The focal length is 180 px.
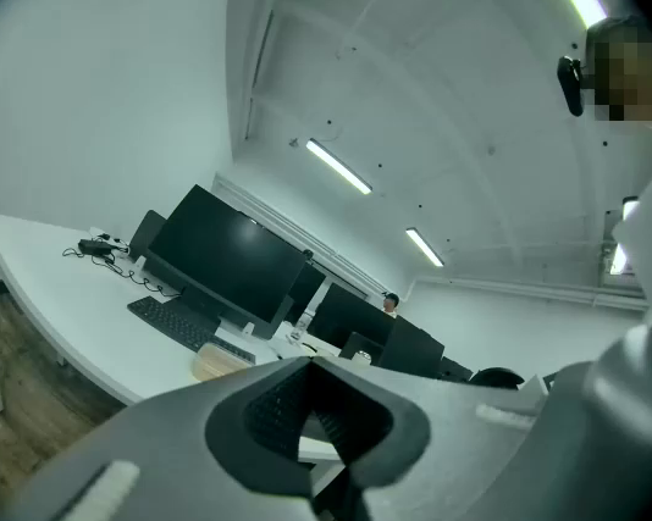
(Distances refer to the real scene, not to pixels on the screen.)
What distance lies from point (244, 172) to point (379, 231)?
293.7cm

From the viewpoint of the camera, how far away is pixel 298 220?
331.6 cm

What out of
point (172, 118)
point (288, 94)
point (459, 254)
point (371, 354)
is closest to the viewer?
point (371, 354)

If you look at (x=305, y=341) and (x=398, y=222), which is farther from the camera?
(x=398, y=222)

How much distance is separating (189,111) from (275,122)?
1723 millimetres

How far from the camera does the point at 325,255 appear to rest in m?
3.42

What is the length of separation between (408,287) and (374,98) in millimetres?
3670

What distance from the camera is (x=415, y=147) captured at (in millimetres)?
2120

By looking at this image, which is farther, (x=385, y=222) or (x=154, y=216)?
(x=385, y=222)

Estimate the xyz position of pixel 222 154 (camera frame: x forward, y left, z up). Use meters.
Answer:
(2.475, 1.629, 1.745)

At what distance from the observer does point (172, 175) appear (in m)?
1.57

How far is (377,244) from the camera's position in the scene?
12.762ft

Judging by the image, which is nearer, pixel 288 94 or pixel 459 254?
pixel 288 94

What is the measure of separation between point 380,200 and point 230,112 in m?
2.77

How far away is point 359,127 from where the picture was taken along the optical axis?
7.394ft

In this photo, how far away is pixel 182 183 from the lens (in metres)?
1.83

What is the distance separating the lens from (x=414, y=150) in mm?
2170

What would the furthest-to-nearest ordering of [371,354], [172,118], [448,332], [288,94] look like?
1. [448,332]
2. [288,94]
3. [172,118]
4. [371,354]

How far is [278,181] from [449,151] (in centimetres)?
277.0

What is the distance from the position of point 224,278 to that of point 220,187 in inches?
119.80

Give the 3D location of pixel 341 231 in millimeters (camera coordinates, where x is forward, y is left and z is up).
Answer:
(3610, -304, 577)

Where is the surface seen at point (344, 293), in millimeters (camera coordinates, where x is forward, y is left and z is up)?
(1138, -119, -205)

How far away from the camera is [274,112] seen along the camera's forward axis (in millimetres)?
2489
